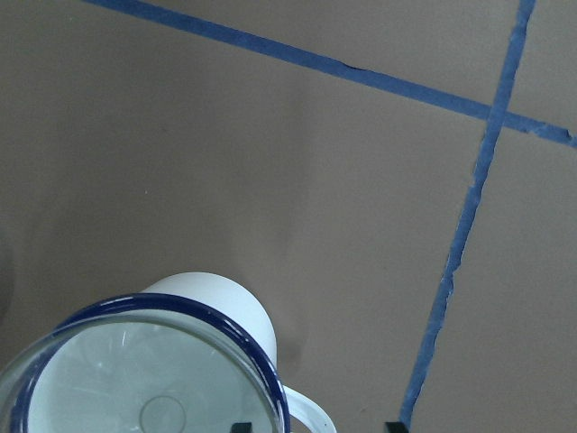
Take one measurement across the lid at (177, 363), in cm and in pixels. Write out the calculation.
Actual size ≈ 10.6 cm
Edge pixels: (13, 363), (270, 363)
Size in the image = 270 − 13 = 257 px
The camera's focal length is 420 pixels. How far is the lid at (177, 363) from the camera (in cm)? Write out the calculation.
Distance = focal length × actual size ÷ size in the image = 420 × 10.6 ÷ 257 = 17.3 cm
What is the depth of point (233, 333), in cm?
17.3
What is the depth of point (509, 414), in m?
0.267
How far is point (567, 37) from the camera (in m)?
0.258
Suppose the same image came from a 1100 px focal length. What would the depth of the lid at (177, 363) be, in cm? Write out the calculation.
Distance = focal length × actual size ÷ size in the image = 1100 × 10.6 ÷ 257 = 45.4 cm
